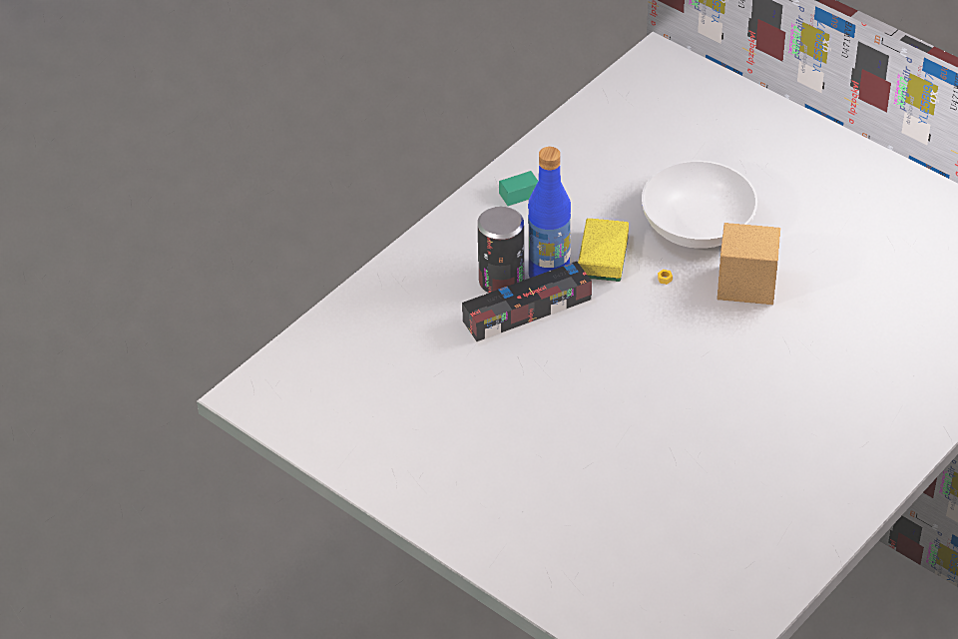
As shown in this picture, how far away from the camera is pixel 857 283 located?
10.922ft

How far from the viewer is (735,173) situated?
11.229ft

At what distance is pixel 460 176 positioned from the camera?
480.5 cm

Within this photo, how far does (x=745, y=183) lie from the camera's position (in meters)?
3.411

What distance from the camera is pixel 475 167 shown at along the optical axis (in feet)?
15.824

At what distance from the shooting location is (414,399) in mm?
3188

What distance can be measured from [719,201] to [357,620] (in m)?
1.068

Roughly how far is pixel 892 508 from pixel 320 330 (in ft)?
2.748

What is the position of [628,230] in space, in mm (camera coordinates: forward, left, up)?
(3385, -218, 131)

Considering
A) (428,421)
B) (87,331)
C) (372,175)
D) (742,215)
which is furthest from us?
(372,175)

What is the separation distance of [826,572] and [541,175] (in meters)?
0.678

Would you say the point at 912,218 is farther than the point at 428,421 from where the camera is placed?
Yes

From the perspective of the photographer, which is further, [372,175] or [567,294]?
[372,175]

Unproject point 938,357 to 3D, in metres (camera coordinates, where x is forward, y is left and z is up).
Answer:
(3.224, -0.640, -0.053)

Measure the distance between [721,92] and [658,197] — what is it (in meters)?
0.287

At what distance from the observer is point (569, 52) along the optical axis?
507.8 cm

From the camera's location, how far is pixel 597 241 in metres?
3.355
